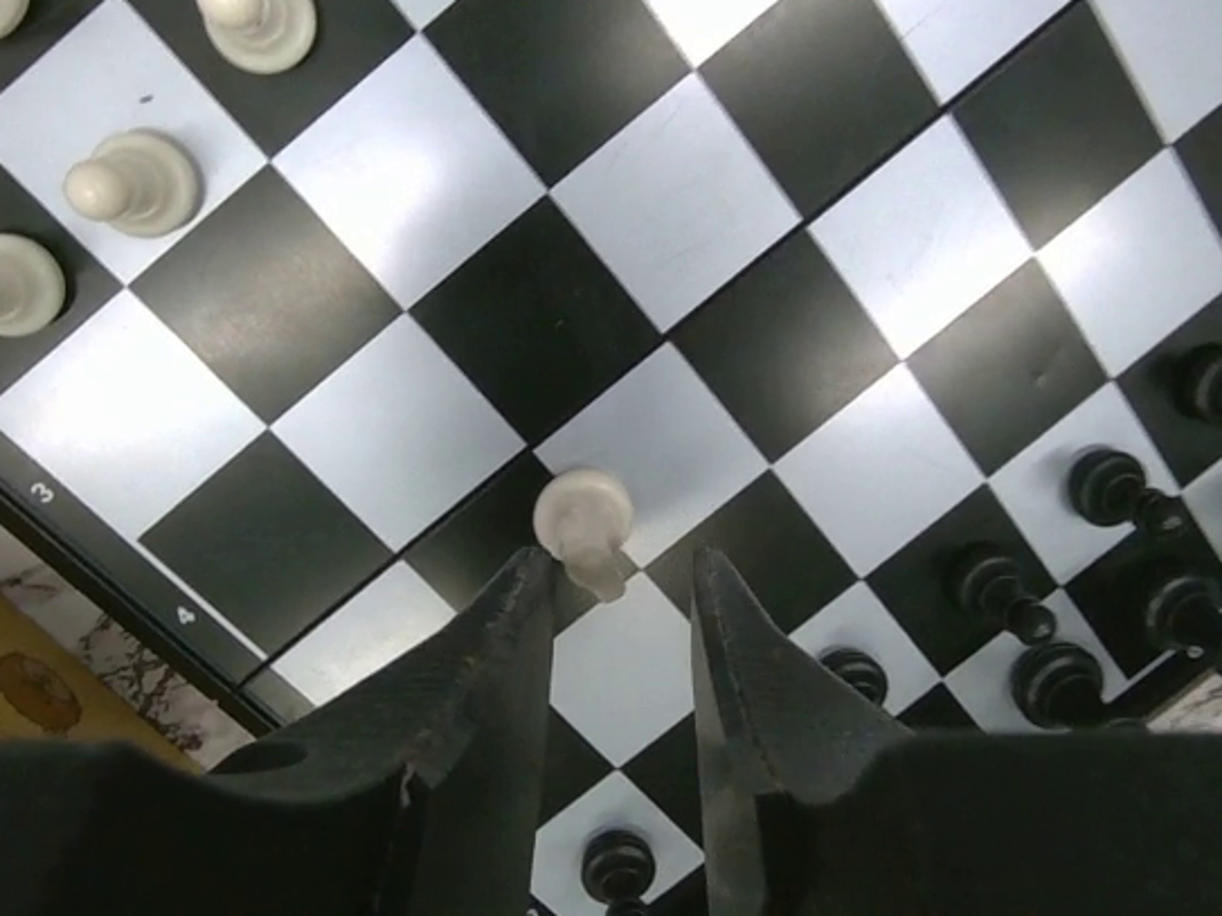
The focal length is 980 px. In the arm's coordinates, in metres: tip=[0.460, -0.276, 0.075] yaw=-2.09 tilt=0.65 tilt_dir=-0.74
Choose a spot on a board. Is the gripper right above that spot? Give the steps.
Board: pixel (755, 199)
Going straight down, the gripper lands at: (602, 516)
Offset right in the picture ≈ 0.028 m
Offset up in the picture ≈ 0.055 m
Picture right, in the arm's axes = (cos(yaw), sin(yaw)) = (cos(-2.09), sin(-2.09)) = (-0.496, -0.868)
Picture up, in the arm's axes = (-sin(yaw), cos(yaw)) = (0.868, -0.496)
Move = offset right * picture right + offset up * picture up = 0.028 * (-0.496, -0.868) + 0.055 * (0.868, -0.496) = (0.034, -0.052) m
Target = tip + move = (0.460, -0.276) + (0.034, -0.052) = (0.494, -0.328) m
Distance to move = sqrt(0.034^2 + (-0.052)^2) = 0.062 m
Lined up (within 0.02 m)? 0.062 >= 0.02, so no
